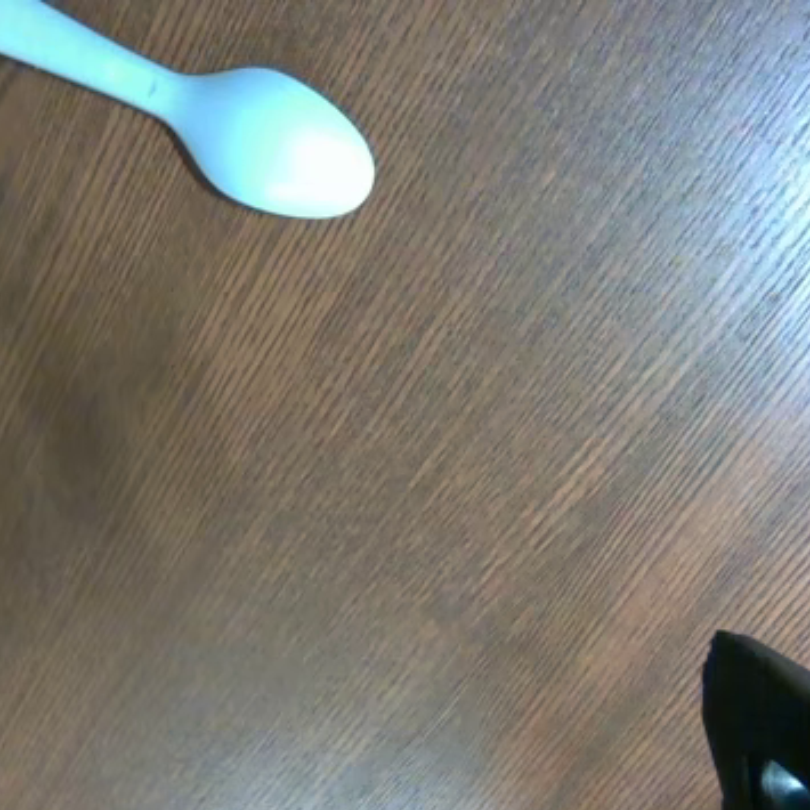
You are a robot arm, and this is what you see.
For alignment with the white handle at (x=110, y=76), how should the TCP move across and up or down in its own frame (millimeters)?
left 53mm, then up 70mm

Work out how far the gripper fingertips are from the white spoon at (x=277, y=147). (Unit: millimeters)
140mm

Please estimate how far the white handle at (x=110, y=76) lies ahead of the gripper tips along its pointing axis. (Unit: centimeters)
14.2cm

